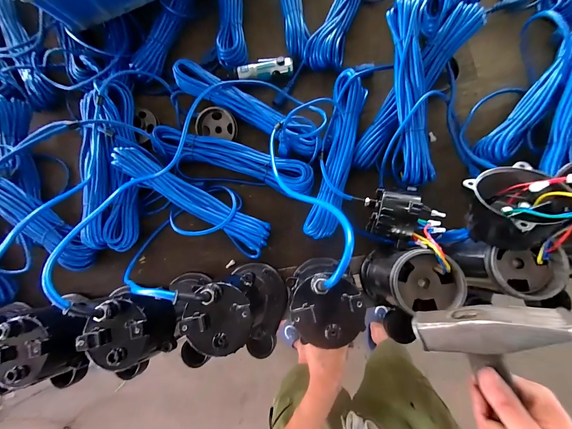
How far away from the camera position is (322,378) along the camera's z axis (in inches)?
16.61

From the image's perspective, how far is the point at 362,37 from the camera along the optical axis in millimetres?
619

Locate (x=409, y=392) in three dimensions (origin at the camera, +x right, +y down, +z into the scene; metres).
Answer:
(0.250, 0.360, 0.535)

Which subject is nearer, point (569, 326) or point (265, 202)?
point (569, 326)

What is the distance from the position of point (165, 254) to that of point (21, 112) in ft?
1.62

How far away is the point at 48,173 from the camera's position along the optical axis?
0.65 m

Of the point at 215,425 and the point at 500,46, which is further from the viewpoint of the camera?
the point at 215,425

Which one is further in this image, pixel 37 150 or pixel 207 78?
pixel 37 150

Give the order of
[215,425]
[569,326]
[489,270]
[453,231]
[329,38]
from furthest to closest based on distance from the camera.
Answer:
[215,425] → [329,38] → [453,231] → [489,270] → [569,326]

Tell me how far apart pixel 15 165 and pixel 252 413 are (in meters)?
1.36

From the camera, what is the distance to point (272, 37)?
2.136ft

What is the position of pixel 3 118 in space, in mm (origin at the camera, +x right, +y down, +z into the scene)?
(-646, -220, 606)

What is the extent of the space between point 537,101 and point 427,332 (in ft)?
1.72

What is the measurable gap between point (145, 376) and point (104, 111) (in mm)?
1328

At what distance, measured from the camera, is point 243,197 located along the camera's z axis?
57.2 centimetres

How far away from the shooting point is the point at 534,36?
52.6cm

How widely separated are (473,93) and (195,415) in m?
1.69

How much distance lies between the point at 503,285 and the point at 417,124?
0.30 m

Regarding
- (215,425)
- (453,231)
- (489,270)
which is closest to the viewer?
(489,270)

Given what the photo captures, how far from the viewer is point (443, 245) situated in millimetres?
491

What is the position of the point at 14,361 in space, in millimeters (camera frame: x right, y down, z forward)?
(-341, 185, 333)

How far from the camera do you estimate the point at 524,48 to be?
535 millimetres

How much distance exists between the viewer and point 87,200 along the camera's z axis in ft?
1.79
